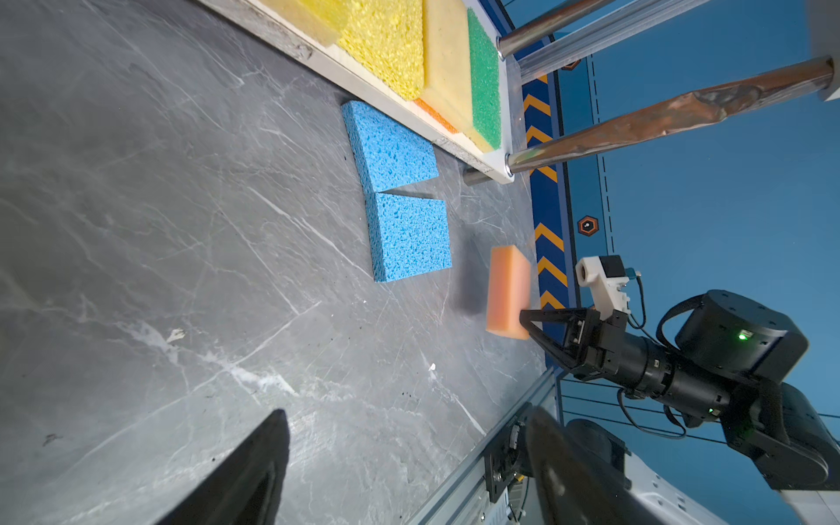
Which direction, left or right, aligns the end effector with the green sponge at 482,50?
Right.
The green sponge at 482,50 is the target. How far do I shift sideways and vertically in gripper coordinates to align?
0.082 meters right, 0.132 meters up.
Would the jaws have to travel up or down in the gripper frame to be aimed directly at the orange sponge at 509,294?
Down.
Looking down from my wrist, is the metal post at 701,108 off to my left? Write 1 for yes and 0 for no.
0
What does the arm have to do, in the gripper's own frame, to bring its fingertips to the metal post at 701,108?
0.288 meters right, 0.081 meters up, 0.251 meters forward.
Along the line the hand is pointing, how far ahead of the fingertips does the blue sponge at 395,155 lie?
Roughly 0.243 meters.
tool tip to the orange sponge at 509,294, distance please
Roughly 0.306 meters.
